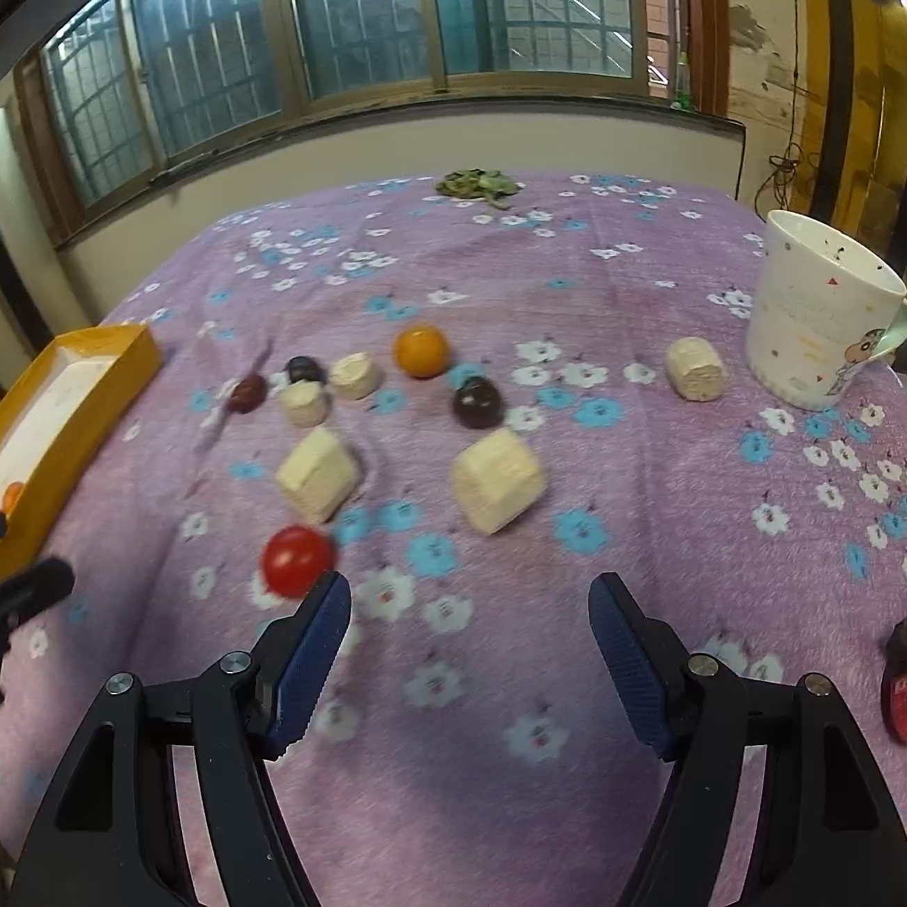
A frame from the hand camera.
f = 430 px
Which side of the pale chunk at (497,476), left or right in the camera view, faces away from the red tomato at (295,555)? Right
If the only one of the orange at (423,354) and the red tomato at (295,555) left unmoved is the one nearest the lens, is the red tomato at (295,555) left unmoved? Yes
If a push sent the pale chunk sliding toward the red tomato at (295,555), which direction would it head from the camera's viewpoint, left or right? Left
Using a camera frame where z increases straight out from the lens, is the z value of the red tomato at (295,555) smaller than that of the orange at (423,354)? Yes
